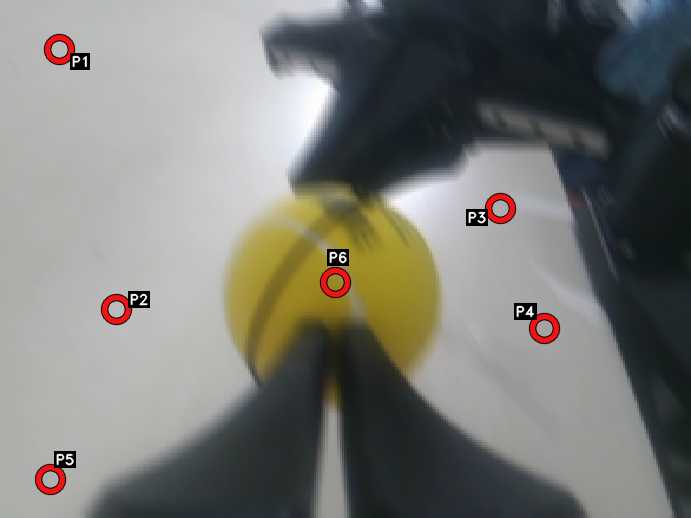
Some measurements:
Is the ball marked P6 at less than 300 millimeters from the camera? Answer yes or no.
yes

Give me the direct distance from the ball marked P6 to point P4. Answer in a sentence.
The estimated distance from point P4 to the ball marked P6 is 288 millimeters.

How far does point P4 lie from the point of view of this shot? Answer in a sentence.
The camera depth at point P4 is 385 millimeters.

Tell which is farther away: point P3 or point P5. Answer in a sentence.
Measured from the camera, the farther of point P3 and point P5 is point P3.

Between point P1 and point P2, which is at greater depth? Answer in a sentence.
As for point P1 and point P2, the farther away is point P1.

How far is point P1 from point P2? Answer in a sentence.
From point P1 to point P2 it is 382 millimeters.

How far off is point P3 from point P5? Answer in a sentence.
The distance separating point P5 and point P3 is roughly 399 millimeters.

